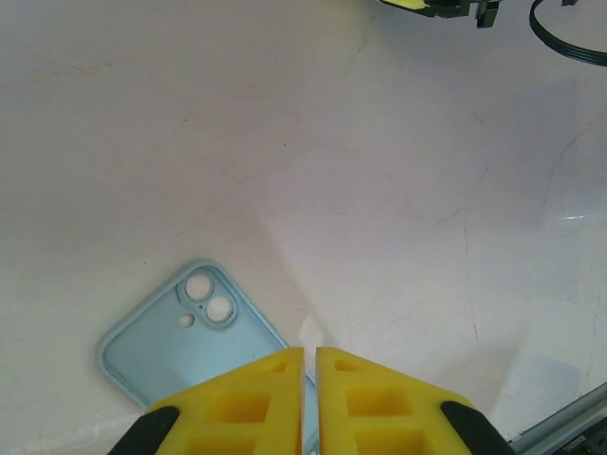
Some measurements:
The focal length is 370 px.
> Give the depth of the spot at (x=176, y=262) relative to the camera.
7.8 inches
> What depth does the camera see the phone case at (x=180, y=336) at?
7.7 inches
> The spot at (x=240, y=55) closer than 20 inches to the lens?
yes
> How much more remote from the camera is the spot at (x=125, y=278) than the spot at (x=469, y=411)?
4.9 inches
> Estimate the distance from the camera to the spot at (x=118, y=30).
7.2 inches
